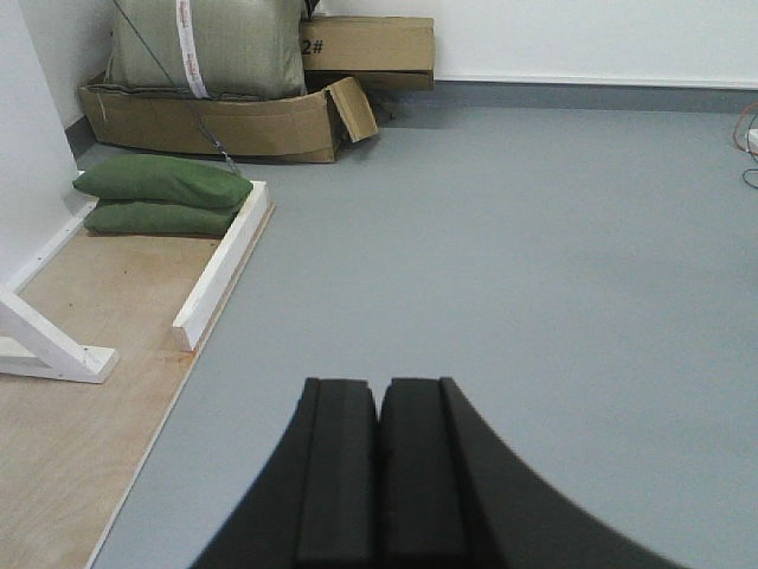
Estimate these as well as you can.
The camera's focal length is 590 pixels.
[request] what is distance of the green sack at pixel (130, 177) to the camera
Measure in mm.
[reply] 1673 mm.
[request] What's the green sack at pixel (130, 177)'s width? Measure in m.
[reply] 0.128 m.
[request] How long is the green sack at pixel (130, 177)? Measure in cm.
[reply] 47.5 cm.
